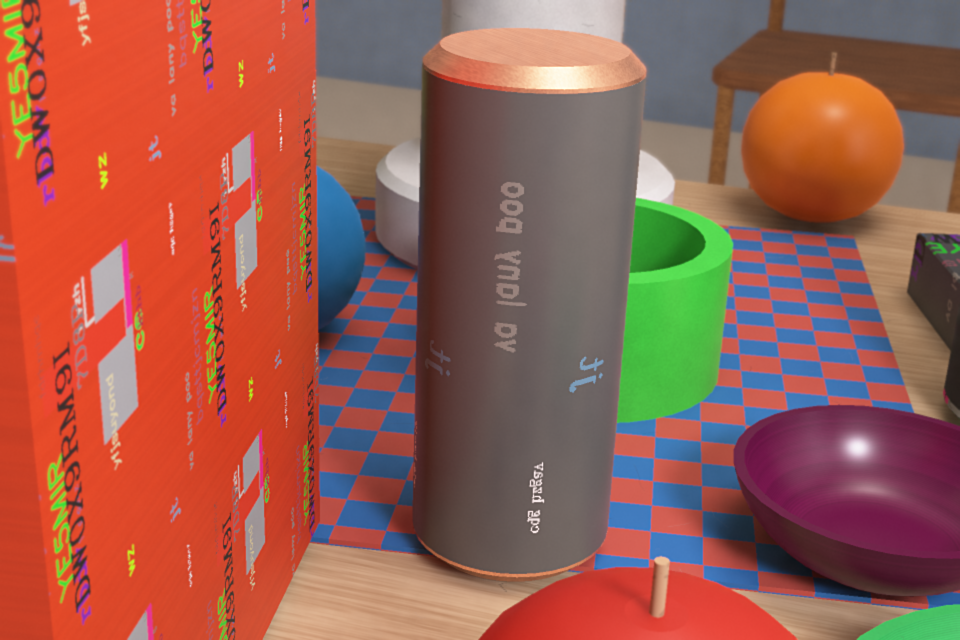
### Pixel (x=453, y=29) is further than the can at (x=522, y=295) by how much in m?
0.226

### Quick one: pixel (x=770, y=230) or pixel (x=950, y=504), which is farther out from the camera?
pixel (x=770, y=230)

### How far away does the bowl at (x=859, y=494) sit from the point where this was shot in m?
0.391

